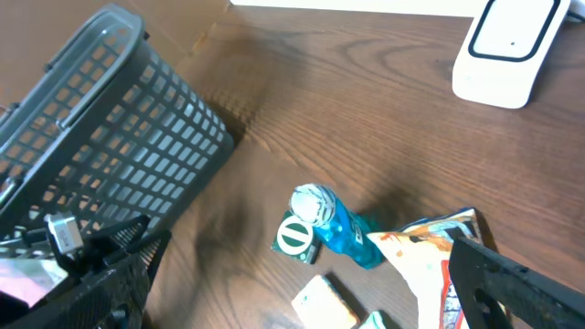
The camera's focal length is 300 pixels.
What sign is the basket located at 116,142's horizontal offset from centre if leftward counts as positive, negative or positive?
positive

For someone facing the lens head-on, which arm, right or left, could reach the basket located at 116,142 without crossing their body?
right

